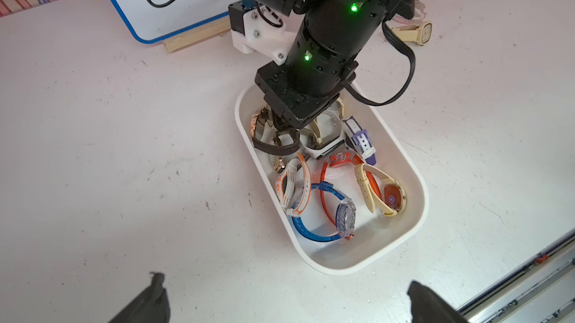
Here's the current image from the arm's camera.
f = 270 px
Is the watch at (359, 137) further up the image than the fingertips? Yes.
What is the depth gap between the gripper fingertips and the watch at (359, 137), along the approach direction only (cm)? Approximately 23.9 cm.
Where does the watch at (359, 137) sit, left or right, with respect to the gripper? Right, no doubt.
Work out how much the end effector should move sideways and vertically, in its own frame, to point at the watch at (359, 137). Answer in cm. Move the gripper 9.2 cm to the right and 4.9 cm down.
